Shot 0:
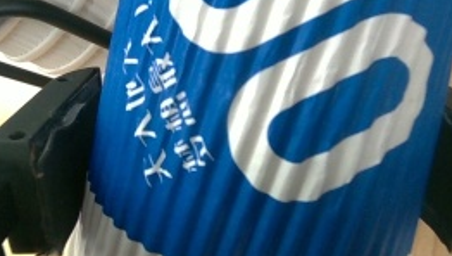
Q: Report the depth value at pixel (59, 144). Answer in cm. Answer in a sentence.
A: The camera is separated from pixel (59, 144) by 6.6 centimeters.
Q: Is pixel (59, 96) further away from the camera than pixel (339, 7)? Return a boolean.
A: true
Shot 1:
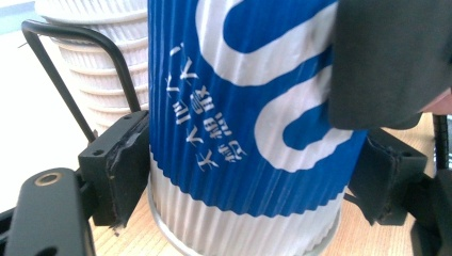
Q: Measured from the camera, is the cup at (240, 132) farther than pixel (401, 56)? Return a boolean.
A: true
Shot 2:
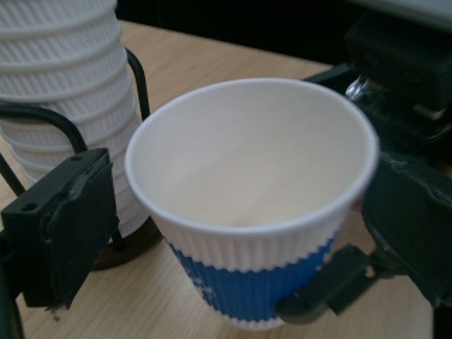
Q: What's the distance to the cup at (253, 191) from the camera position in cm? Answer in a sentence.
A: Measured from the camera, the cup at (253, 191) is 13.8 centimeters away.
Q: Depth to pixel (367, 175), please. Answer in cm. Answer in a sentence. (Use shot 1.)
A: From the lens, pixel (367, 175) is about 7.7 centimeters away.
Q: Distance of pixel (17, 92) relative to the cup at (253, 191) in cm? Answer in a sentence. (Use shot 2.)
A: As the crow flies, the cup at (253, 191) to pixel (17, 92) is 11.6 centimeters.
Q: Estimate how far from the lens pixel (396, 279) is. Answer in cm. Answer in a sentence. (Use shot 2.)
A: The camera's distance to pixel (396, 279) comes out to 22.4 centimeters.
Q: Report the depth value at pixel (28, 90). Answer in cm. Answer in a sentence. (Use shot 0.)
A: The distance between the lens and pixel (28, 90) is 37.3 centimeters.
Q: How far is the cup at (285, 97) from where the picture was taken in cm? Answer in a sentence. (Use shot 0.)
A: In camera coordinates, the cup at (285, 97) has a depth of 5.1 centimeters.
